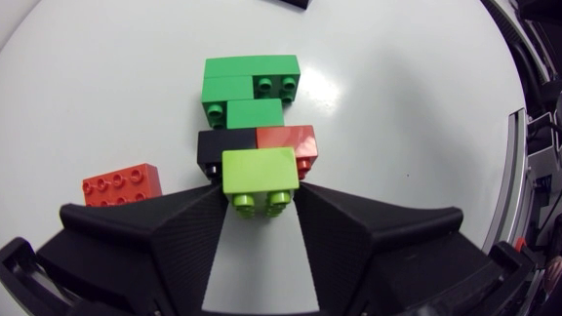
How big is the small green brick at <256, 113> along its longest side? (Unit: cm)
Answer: Looks like 3.1 cm.
